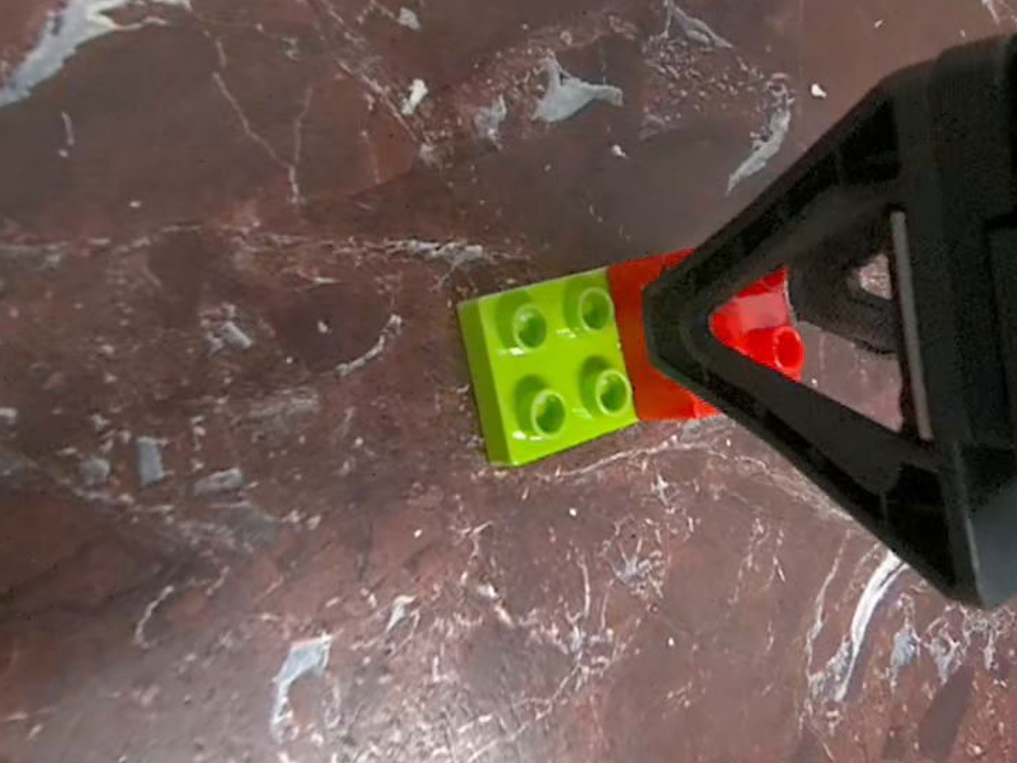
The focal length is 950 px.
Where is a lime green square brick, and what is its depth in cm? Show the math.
Pixel: (544, 349)
Edges: (530, 286), (566, 450)
Apparent span = sqrt((566 - 530)**2 + (450 - 286)**2) = 168 px
Physical span ~ 3.2 cm
Distance = focal length * physical span / apparent span = 950 * 3.2 / 168 = 18.1 cm
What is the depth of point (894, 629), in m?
0.254
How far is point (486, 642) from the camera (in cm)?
18.7
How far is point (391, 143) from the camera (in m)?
0.190
